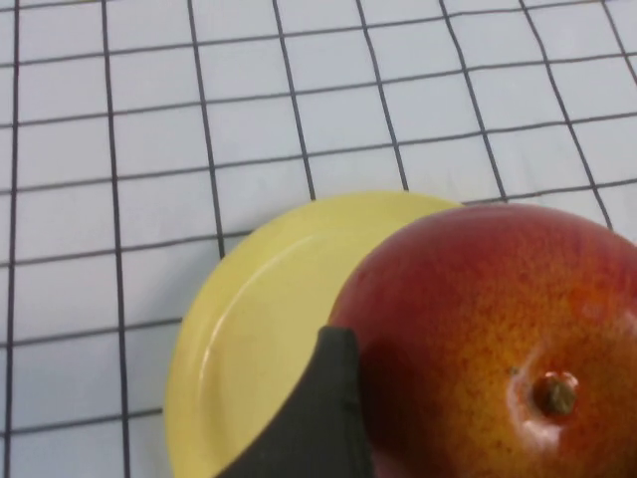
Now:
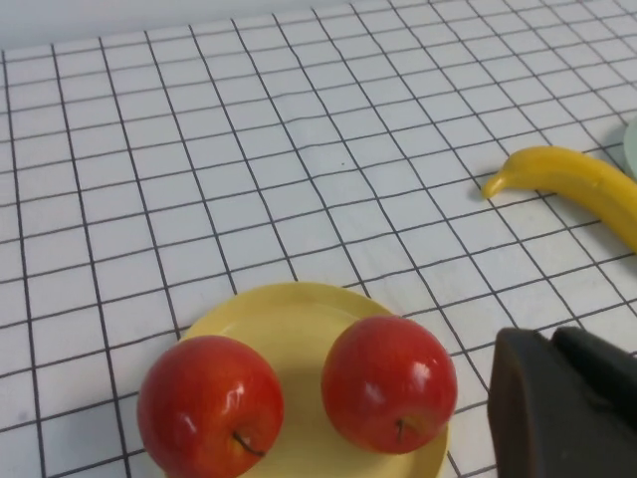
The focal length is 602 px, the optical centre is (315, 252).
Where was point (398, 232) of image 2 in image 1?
[573, 123]
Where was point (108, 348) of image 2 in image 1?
[120, 249]
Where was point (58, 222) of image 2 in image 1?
[72, 45]
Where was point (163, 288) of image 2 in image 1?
[209, 170]
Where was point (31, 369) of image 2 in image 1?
[8, 266]
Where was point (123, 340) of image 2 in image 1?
[143, 240]
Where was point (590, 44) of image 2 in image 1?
out of view
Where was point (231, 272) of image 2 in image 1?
[309, 157]
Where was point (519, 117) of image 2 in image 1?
out of view
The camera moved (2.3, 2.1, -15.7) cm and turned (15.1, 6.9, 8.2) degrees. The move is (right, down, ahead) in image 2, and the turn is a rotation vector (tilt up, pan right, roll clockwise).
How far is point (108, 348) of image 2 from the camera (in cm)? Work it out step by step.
In image 1: (120, 249)
Lens distortion: small
Without the rotation = (120, 249) rotated by (-15.1, -6.9, -8.2) degrees = (40, 451)
Parallax in y = 451 − 348 = 103 px
Pixels from centre = 451 − 252 = 199 px
Depth = (focal length × move down − pixels from centre × move ahead) / parallax = (602 × 2.1 − 199 × (-15.7)) / 103 = (1264.2 − (-3124.3)) / 103 = 4388.5 / 103 = 42.6 cm
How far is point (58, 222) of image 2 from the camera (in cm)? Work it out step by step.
In image 1: (72, 45)
Lens distortion: small
Without the rotation = (72, 45) rotated by (-15.1, -6.9, -8.2) degrees = (-20, 246)
Parallax in x = -20 − 58 = -78 px
Pixels from centre = -20 − 315 = -335 px
Depth = (focal length × move right − pixels from centre × move ahead) / parallax = (602 × 2.3 − (-335) × (-15.7)) / (-78) = (1384.6 − 5259.5) / (-78) = -3874.9 / (-78) = 49.7 cm
